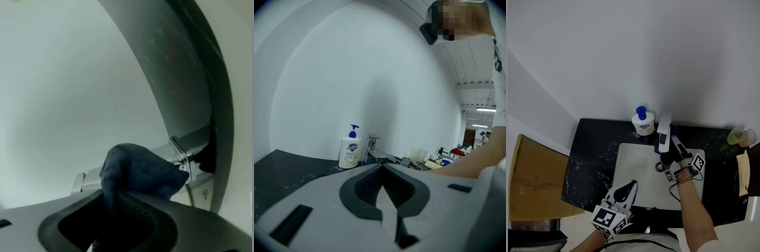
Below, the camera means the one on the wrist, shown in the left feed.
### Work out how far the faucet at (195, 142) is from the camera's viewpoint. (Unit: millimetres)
Approx. 131 millimetres

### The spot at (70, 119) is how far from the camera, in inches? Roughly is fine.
Approx. 7 inches

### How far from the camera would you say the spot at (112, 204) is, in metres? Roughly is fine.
Approx. 0.09 metres

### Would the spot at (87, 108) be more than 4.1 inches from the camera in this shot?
Yes

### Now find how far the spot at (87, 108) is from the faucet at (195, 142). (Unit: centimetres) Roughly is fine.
Approx. 17 centimetres

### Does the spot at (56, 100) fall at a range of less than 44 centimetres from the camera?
Yes

